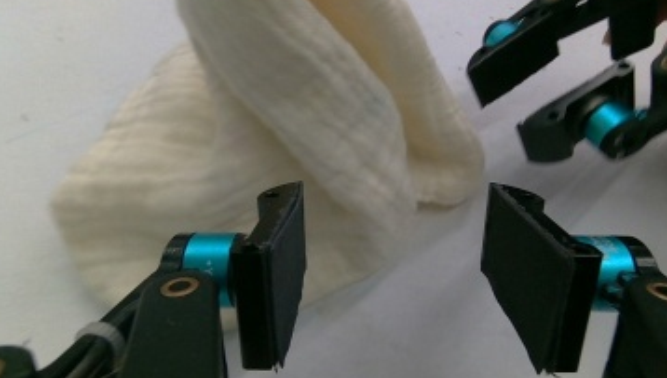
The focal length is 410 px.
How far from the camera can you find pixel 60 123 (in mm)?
204

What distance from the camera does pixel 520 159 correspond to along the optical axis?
8.07 inches

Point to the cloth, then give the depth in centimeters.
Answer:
(317, 94), 12.5 centimeters

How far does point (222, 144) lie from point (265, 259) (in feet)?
0.25

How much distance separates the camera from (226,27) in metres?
0.11

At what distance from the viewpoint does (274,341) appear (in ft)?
0.24

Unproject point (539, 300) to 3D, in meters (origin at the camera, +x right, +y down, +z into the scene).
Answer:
(0.038, 0.021, 0.072)

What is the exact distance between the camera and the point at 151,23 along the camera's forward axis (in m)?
0.27

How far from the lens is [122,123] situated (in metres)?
0.15

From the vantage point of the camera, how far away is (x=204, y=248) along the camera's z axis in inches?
3.11

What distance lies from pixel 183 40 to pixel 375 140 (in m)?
0.18

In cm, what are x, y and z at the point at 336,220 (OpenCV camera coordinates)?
(0.1, 1.1, 14.6)

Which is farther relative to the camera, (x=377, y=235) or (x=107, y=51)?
(x=107, y=51)

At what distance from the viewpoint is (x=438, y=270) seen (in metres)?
0.16

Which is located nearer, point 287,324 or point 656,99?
point 287,324

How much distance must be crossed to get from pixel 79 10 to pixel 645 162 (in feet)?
1.17

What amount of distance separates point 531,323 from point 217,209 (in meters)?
0.10

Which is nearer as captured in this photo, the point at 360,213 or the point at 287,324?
the point at 287,324
